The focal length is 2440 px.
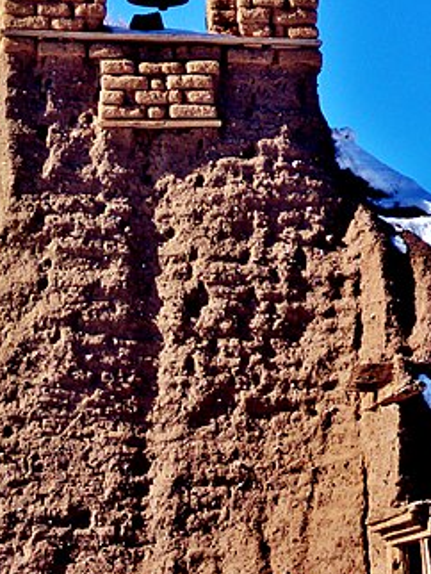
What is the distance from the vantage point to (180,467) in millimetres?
19520

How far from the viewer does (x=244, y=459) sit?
64.4 feet

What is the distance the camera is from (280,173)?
20492 mm

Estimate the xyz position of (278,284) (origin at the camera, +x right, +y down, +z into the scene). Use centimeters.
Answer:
(52, -2, 2015)

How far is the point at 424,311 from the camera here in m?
19.7

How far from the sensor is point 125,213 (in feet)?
66.4

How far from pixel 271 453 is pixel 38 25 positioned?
13.4 ft

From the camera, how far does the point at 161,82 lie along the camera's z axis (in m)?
20.5

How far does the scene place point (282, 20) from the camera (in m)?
20.8

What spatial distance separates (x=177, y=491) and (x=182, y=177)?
2.72m

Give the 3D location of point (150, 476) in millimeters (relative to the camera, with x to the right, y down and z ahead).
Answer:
(-521, 1519, 19548)

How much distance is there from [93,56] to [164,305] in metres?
2.20

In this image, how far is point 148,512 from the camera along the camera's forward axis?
19408 mm

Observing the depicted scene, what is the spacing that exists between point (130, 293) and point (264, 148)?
1707 mm

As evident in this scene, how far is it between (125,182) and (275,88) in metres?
1.54

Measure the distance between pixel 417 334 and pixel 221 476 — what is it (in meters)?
1.95

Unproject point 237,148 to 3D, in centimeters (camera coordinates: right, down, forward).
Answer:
(19, -116, 2052)

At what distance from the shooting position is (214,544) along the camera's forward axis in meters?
19.3
